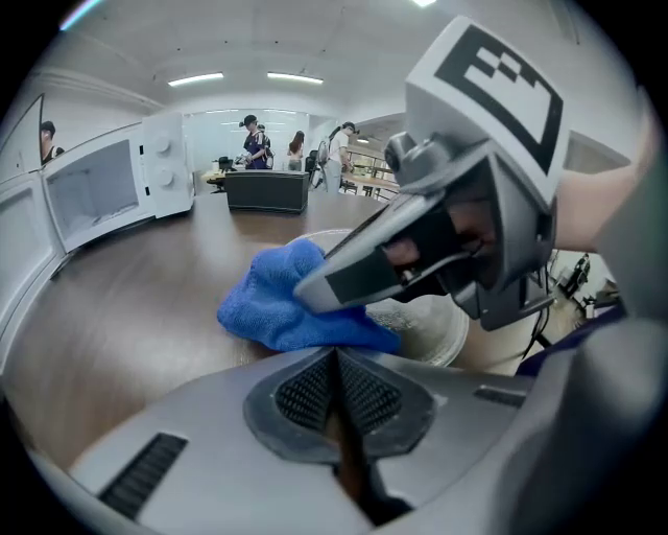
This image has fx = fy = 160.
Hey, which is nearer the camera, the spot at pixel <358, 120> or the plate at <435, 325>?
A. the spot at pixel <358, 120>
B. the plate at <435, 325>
B

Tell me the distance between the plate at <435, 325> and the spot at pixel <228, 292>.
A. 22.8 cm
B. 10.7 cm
A

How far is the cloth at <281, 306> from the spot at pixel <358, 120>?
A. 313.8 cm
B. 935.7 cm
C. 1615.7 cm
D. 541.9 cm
D

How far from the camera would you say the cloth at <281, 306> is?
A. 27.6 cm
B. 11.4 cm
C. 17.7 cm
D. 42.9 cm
B

